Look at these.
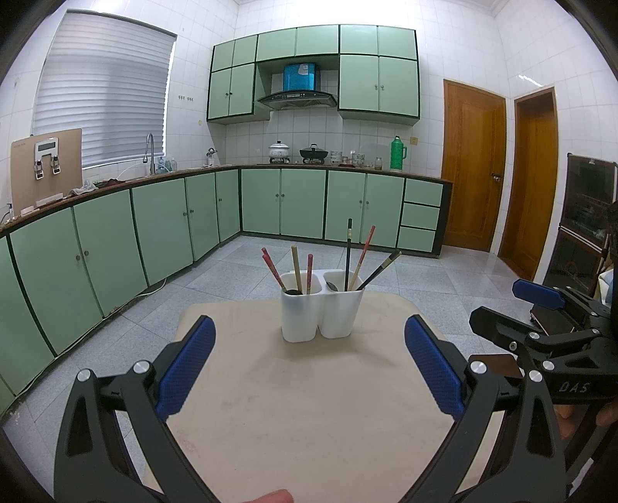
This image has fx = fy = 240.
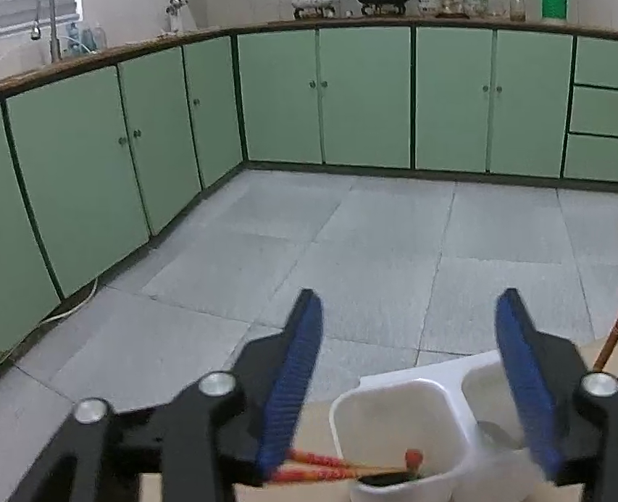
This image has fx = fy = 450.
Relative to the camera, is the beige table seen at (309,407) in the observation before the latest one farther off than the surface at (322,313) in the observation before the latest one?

no

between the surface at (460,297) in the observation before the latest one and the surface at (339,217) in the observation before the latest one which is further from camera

The surface at (339,217) in the observation before the latest one is the more distant one.

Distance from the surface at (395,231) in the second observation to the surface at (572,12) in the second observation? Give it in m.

About 1.57 m, straight-line.

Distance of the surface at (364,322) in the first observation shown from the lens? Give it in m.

Looks like 0.49 m.

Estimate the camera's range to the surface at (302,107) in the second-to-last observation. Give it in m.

Around 2.34 m.

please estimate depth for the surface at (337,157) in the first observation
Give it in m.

I'd estimate 2.14 m.

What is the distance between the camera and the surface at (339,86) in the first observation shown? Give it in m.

1.83 m, roughly.

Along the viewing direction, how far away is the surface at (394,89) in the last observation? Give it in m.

Approximately 1.92 m.

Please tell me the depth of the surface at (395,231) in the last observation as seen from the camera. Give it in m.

Somewhere near 1.69 m.

